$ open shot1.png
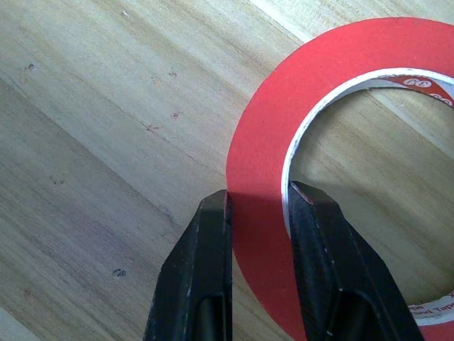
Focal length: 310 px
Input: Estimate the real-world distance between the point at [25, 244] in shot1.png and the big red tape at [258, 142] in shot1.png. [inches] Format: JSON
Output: {"value_in": 3.3}
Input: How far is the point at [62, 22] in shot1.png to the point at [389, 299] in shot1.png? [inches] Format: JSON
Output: {"value_in": 5.1}
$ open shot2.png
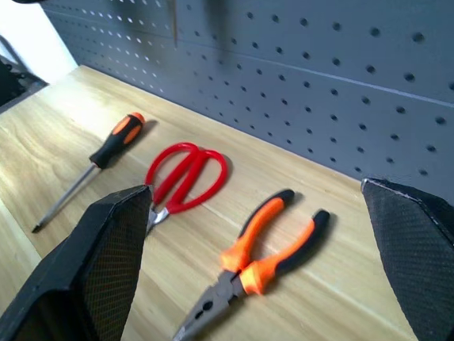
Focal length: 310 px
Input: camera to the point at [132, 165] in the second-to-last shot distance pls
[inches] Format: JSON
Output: {"value_in": 4.2}
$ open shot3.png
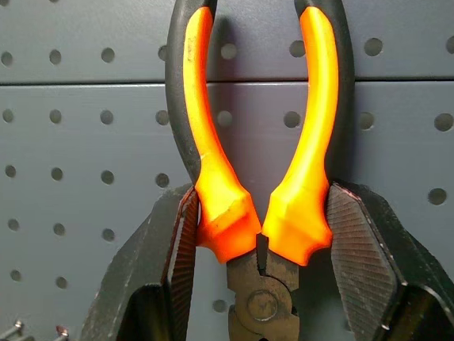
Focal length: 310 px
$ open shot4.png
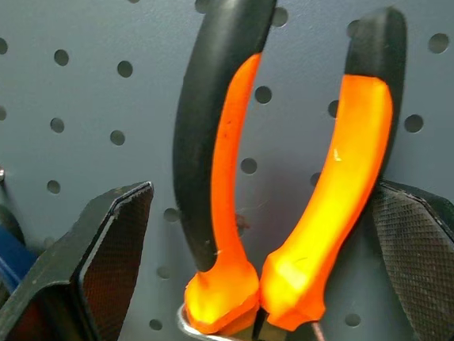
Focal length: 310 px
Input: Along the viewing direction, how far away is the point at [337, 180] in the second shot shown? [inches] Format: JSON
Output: {"value_in": 11.3}
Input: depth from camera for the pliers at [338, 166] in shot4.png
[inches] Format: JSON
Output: {"value_in": 3.4}
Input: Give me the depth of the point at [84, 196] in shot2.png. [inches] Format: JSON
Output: {"value_in": 14.0}
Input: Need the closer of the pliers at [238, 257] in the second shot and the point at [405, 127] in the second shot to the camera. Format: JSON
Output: {"value": "point at [405, 127] in the second shot"}
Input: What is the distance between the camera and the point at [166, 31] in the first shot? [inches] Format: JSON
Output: {"value_in": 4.4}
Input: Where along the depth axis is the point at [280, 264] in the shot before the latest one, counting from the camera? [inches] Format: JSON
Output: {"value_in": 3.5}
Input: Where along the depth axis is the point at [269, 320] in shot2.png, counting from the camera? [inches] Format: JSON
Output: {"value_in": 8.6}
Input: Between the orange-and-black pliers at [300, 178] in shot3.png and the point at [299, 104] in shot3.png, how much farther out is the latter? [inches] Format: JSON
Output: {"value_in": 0.8}
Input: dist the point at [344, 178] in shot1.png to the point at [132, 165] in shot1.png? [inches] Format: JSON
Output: {"value_in": 2.9}
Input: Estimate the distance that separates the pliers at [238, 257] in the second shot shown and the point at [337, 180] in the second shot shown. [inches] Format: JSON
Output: {"value_in": 4.7}
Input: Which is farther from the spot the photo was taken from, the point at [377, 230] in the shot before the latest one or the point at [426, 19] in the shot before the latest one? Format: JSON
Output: {"value": "point at [426, 19] in the shot before the latest one"}
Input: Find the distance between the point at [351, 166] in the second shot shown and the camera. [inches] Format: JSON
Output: {"value_in": 10.7}
